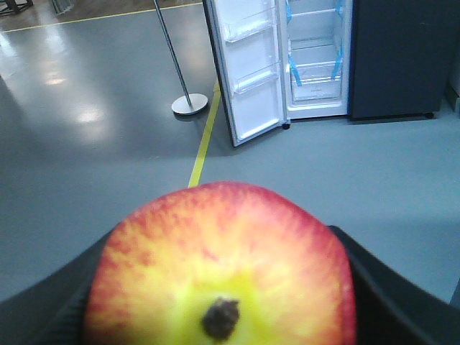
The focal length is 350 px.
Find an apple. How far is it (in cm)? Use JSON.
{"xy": [219, 262], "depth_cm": 8.2}
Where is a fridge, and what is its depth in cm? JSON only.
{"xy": [282, 50], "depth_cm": 185.5}
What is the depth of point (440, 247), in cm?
137.3
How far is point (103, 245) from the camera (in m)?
0.094
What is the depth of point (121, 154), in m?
2.270
